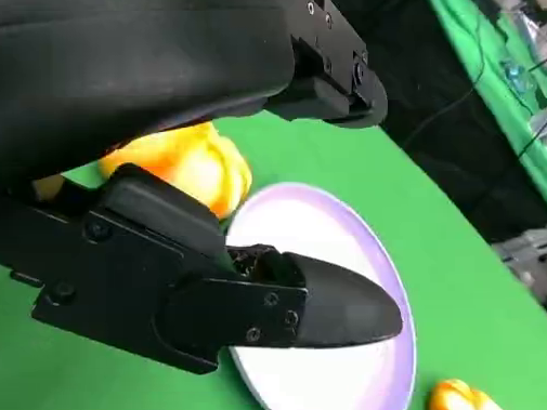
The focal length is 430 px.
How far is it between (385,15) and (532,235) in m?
0.603

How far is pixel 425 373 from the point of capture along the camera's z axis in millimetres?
384

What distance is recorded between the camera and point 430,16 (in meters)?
0.766

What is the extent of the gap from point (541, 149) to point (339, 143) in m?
0.595

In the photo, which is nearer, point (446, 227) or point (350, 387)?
point (350, 387)

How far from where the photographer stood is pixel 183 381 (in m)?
0.245

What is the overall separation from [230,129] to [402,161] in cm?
29.0

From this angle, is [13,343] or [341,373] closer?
[13,343]

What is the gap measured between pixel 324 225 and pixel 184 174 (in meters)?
0.160

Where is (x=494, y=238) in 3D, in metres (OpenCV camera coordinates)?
(0.533, 0.082, 0.993)

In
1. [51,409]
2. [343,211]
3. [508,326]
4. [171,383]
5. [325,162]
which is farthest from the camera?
[508,326]

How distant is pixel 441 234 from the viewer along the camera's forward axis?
1.775 ft

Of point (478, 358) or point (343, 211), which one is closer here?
point (343, 211)

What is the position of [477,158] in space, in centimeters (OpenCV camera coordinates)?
(44.1, -10.1, 89.4)

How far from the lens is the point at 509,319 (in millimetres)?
556

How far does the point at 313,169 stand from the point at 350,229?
0.255ft

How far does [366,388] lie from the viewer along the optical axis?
326 millimetres

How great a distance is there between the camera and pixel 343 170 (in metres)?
0.462

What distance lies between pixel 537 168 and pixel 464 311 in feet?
1.757

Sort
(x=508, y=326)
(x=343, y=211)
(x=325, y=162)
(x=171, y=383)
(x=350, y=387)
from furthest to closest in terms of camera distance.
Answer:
(x=508, y=326) → (x=325, y=162) → (x=343, y=211) → (x=350, y=387) → (x=171, y=383)

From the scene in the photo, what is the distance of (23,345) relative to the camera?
0.675ft

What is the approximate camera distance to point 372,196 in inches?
18.69

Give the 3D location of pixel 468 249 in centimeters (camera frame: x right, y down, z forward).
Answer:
(27.1, 6.2, 57.5)
